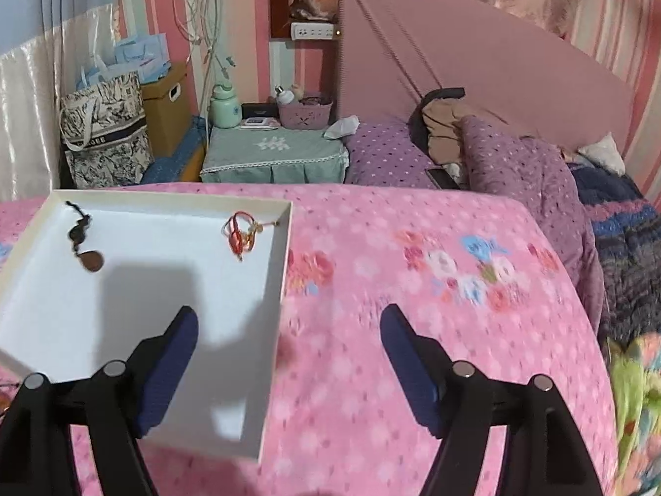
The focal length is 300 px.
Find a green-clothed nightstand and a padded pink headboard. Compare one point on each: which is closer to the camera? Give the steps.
Green-clothed nightstand: pixel (272, 154), depth ≈ 94.9 cm
Padded pink headboard: pixel (459, 50), depth ≈ 82.3 cm
Comparison: 82.3 < 94.9
Answer: padded pink headboard
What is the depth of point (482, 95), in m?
0.914
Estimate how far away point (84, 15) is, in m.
0.644
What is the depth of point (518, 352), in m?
0.211
